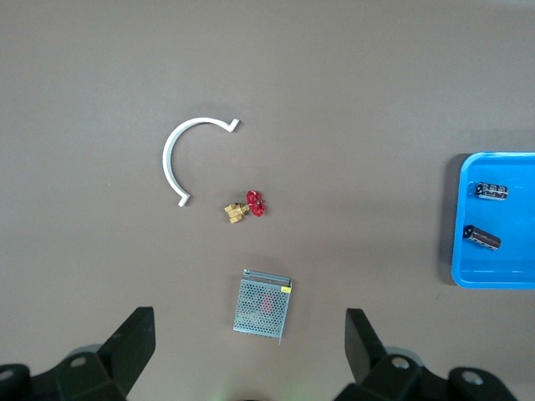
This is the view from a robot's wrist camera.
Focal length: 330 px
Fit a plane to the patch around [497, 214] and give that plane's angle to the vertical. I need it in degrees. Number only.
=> 90
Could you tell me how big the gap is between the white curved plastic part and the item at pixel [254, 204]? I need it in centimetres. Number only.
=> 7.0
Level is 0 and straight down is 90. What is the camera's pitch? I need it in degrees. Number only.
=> 82
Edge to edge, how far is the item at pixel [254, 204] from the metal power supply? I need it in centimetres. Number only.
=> 10.3
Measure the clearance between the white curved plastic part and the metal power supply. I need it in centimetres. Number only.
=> 17.7
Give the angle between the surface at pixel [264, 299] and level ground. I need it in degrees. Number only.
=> 5
